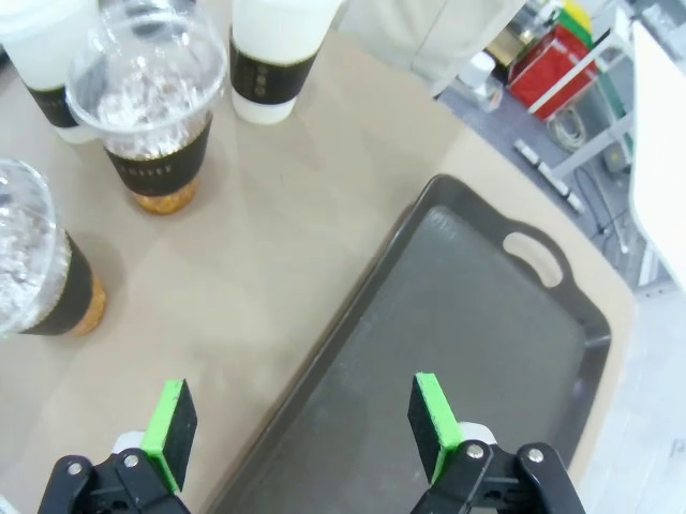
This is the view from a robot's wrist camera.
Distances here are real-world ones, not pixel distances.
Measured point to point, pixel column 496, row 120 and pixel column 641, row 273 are 131.4 centimetres apart.
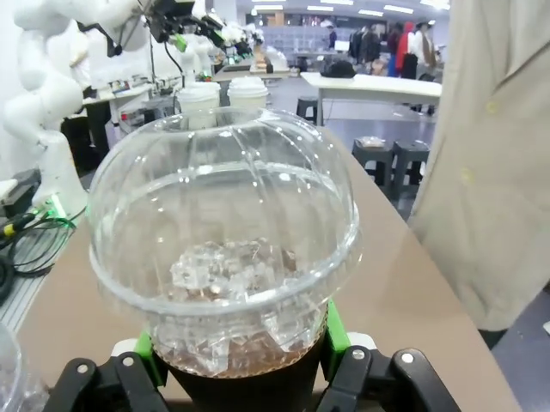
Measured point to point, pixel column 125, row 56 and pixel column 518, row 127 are 259.0 centimetres apart.
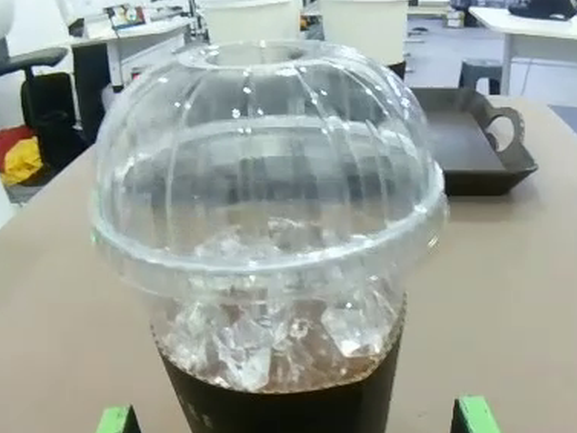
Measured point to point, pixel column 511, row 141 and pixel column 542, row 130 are 13.5 centimetres apart.
